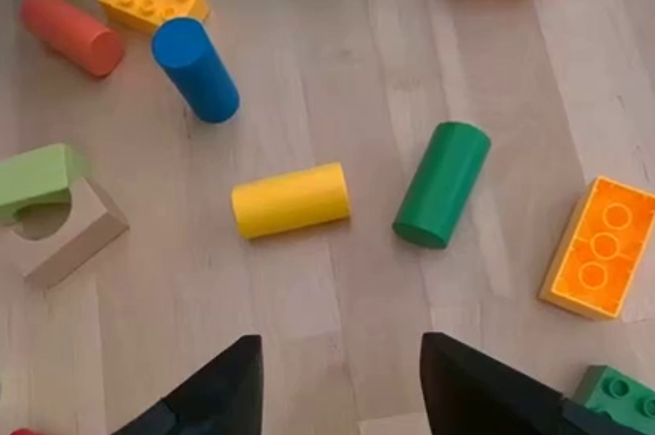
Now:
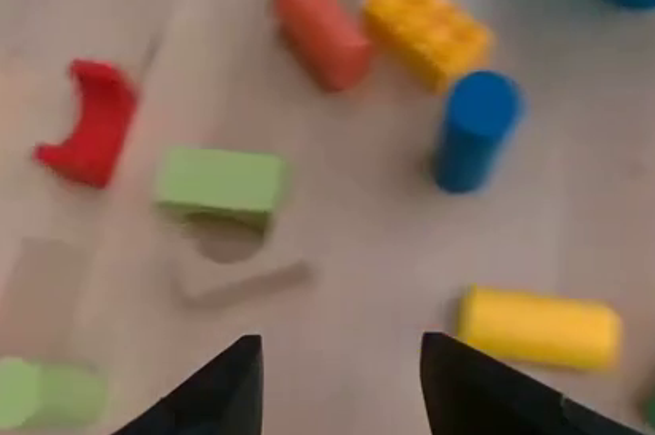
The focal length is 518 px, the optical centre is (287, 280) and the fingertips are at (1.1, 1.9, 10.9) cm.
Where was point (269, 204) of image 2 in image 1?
[65, 180]
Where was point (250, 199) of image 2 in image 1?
[50, 182]
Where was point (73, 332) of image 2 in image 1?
out of view
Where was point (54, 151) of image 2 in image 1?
out of view
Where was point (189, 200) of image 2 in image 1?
[2, 201]
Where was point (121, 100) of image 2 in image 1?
out of view
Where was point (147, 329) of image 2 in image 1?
[13, 317]
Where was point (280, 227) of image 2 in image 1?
[76, 194]
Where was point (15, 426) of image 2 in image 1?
out of view
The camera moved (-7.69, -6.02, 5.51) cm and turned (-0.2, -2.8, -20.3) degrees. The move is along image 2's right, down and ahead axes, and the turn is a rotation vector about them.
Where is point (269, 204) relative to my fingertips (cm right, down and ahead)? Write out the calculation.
In image 1: (65, 180)
Lens distortion: small
Without the rotation = (65, 180) rotated by (0.2, 2.8, 20.3) degrees = (141, 115)
Disparity in x = 141 − 269 = -128 px
Pixels from centre = 141 − 287 = -146 px
Depth = (focal length × move right − pixels from centre × move ahead) ÷ disparity = (518 × (-7.69) − (-146) × 5.51) ÷ (-128) = (-3983.42 − (-804.46)) ÷ (-128) = -3178.96 ÷ (-128) = 24.8 cm
Right of the camera = (x − centre x) × depth ÷ focal length = (269 − 287) × 24.8 ÷ 518 = -0.9 cm
Down from the camera = (y − centre y) × depth ÷ focal length = (204 − 280) × 24.8 ÷ 518 = -3.6 cm
From the fingertips = (right, down, depth) − fingertips = (-0.9, -3.6, 24.8) − (1.1, 1.9, 10.9) = (-2.0, -5.5, 13.9) cm
Between the fingers? no
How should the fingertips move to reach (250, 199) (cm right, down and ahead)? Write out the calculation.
In image 1: (50, 182)
Lens distortion: small
Without the rotation = (50, 182) rotated by (0.2, 2.8, 20.3) degrees = (127, 112)
Disparity in x = 127 − 250 = -123 px
Pixels from centre = 127 − 287 = -160 px
Depth = (focal length × move right − pixels from centre × move ahead) ÷ disparity = (518 × (-7.69) − (-160) × 5.51) ÷ (-123) = (-3983.42 − (-881.6)) ÷ (-123) = -3101.82 ÷ (-123) = 25.2 cm
Right of the camera = (x − centre x) × depth ÷ focal length = (250 − 287) × 25.2 ÷ 518 = -1.8 cm
Down from the camera = (y − centre y) × depth ÷ focal length = (199 − 280) × 25.2 ÷ 518 = -3.9 cm
From the fingertips = (right, down, depth) − fingertips = (-1.8, -3.9, 25.2) − (1.1, 1.9, 10.9) = (-2.9, -5.8, 14.3) cm
Between the fingers? no
